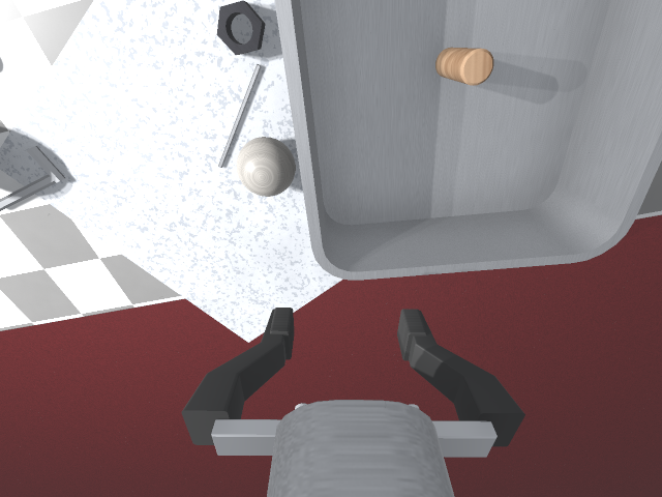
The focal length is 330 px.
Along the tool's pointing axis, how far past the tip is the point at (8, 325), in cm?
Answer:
approximately 14 centimetres
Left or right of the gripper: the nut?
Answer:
left
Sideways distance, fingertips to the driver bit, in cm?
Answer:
left 7 centimetres
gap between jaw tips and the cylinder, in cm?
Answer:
approximately 15 centimetres
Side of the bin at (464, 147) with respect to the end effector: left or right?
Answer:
right
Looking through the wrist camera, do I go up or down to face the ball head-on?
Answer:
up
